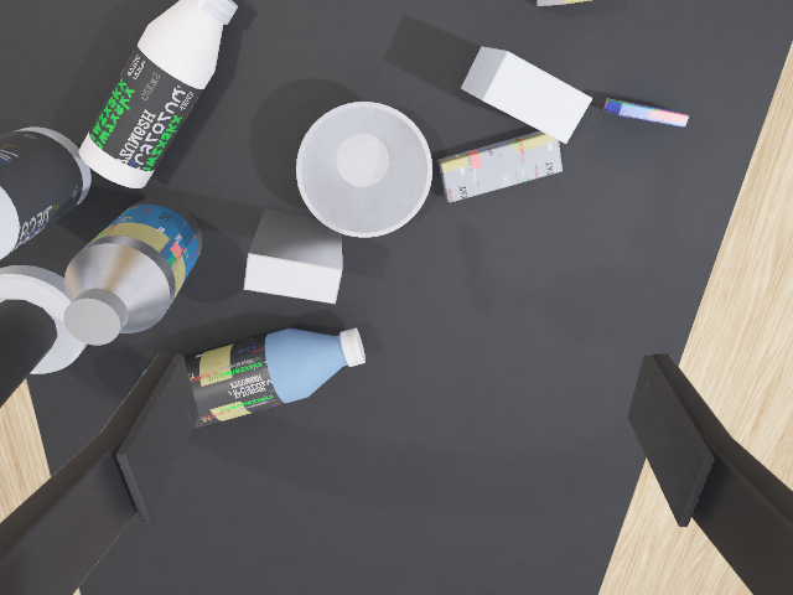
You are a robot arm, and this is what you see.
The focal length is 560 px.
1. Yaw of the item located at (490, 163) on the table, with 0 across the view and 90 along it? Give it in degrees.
14
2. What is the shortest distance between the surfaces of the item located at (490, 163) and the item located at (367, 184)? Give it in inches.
0.8
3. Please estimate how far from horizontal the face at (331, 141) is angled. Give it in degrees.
54
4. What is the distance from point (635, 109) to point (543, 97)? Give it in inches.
3.8
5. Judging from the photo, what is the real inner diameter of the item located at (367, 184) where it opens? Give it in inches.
3.5
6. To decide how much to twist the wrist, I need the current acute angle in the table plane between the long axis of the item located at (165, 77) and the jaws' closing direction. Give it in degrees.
51
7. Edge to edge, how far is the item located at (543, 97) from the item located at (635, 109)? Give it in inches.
1.7
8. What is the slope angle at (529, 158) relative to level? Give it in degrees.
0
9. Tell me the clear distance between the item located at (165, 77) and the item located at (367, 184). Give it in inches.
2.8
